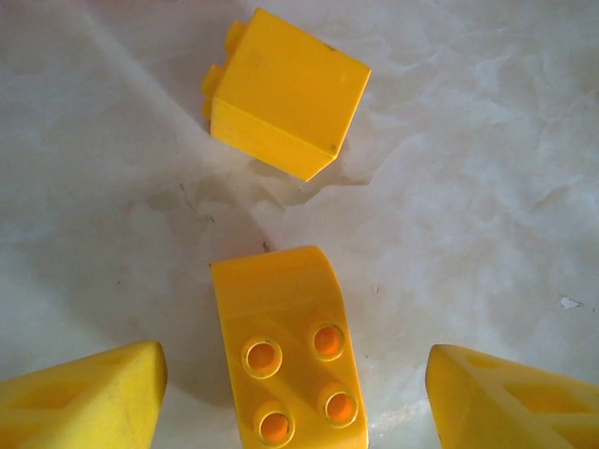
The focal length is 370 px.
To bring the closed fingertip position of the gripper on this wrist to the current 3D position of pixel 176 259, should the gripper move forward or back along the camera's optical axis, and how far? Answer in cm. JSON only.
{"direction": "forward", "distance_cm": 2.9}

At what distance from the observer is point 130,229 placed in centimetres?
12.0

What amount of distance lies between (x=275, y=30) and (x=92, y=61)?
65mm

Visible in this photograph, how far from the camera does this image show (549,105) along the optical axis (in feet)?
0.549

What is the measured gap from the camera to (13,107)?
0.116 meters

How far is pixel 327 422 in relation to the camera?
0.286ft

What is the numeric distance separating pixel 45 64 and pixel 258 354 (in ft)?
0.380

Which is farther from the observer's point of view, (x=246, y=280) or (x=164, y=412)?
(x=164, y=412)

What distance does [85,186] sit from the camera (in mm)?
118

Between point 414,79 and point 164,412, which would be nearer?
point 164,412

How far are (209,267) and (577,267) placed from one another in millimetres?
159

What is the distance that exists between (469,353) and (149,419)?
7.6cm

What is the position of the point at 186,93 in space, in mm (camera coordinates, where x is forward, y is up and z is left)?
(129, 47, 38)

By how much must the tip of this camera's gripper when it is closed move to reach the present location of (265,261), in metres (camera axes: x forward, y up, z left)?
(0.008, 0.025, 0.009)

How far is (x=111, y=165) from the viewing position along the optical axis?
0.121 meters

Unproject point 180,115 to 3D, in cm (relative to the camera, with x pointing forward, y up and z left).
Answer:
(12.8, 3.9, 3.9)

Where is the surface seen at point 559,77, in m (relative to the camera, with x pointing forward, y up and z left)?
(0.170, 0.070, -0.124)

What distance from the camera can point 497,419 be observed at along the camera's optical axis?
0.064 m

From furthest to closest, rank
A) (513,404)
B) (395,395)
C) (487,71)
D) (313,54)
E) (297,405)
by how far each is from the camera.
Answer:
1. (487,71)
2. (395,395)
3. (313,54)
4. (297,405)
5. (513,404)

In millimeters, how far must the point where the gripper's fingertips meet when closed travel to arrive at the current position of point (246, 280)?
24

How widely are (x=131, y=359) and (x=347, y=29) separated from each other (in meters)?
0.140

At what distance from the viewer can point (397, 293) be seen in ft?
0.459

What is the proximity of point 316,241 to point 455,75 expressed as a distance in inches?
3.77

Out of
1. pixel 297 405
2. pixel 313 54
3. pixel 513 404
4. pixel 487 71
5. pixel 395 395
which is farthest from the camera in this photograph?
pixel 487 71

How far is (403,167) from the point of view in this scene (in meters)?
0.146

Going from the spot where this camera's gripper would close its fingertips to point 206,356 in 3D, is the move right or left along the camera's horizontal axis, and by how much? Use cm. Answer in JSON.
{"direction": "left", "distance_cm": 3.0}

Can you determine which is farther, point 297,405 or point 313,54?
point 313,54
